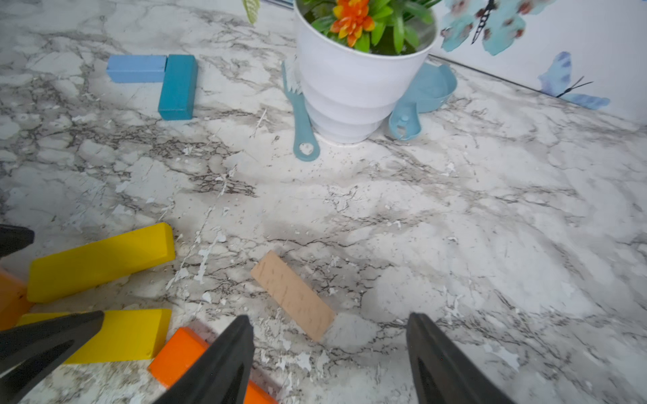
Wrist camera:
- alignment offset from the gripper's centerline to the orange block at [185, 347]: left: 10.0 centimetres / down: 7.1 centimetres
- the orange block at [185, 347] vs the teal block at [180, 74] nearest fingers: the orange block
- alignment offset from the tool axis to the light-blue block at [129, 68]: left: 23.0 centimetres / up: 9.9 centimetres
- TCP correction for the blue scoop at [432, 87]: right: 15.9 centimetres / up: 7.8 centimetres
